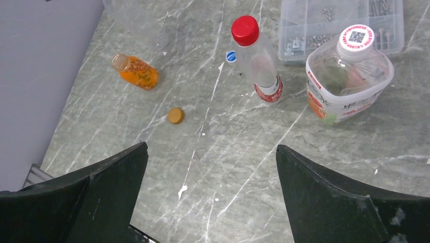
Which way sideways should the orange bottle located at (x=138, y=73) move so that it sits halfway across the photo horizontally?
right
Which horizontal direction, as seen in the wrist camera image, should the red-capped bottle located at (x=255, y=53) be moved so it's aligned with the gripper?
left
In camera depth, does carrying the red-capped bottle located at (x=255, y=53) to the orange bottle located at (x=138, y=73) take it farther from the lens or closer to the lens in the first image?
farther
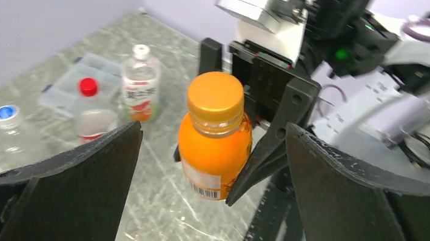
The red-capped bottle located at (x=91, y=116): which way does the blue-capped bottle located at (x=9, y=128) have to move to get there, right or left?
right
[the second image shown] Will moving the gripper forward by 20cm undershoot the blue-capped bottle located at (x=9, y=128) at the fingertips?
no
